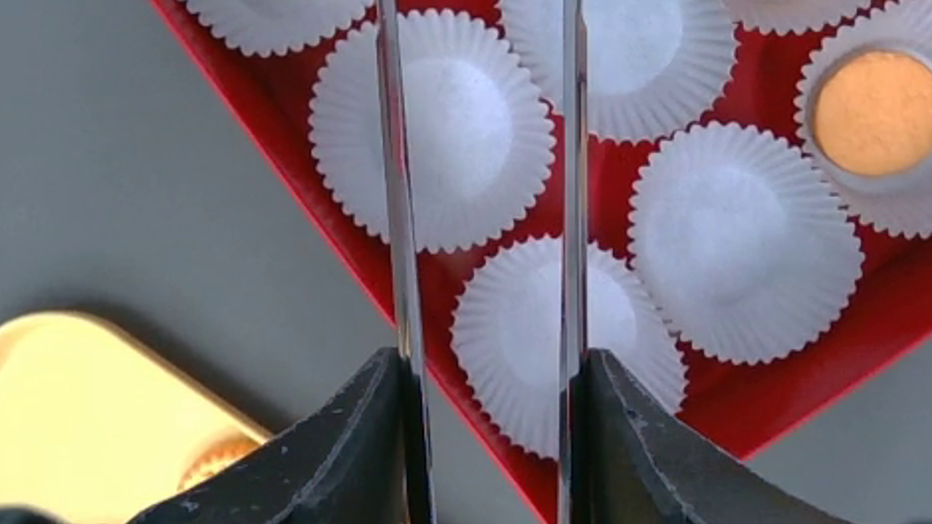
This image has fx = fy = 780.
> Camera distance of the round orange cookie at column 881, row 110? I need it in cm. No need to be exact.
25 centimeters
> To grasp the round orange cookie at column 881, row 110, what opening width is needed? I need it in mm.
41 millimeters
